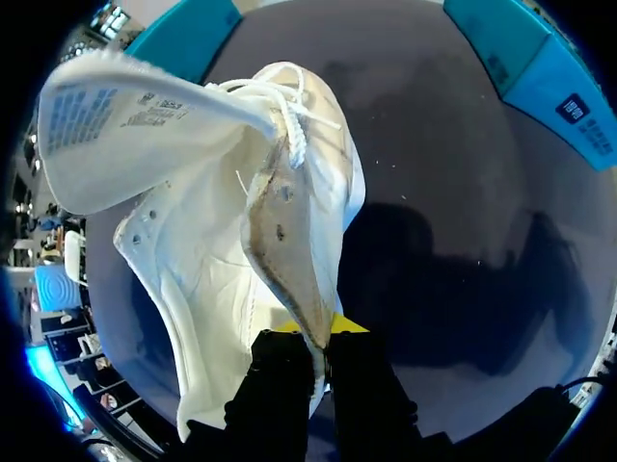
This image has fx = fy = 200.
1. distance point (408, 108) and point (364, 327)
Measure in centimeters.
20.2 centimeters
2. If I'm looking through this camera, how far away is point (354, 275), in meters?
0.156 meters
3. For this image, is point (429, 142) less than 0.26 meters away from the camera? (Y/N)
Y
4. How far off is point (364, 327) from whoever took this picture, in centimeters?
15.3 centimeters
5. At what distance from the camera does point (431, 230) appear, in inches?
5.7 inches
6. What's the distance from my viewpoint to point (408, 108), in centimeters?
15.1 centimeters
